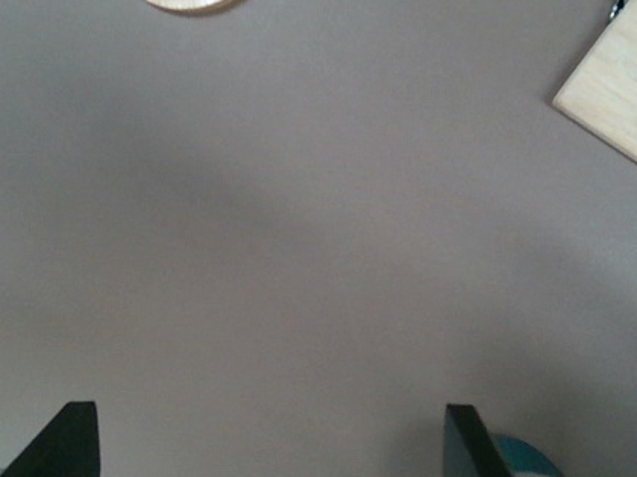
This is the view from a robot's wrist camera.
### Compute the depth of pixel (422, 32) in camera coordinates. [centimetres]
Roughly 38.3 cm.

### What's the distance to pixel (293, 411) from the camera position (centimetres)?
Roughly 43.1 cm.

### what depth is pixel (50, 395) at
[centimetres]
Roughly 47.2 cm.

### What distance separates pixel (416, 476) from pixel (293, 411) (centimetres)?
Roughly 9.7 cm.

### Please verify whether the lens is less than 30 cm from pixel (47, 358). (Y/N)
N.

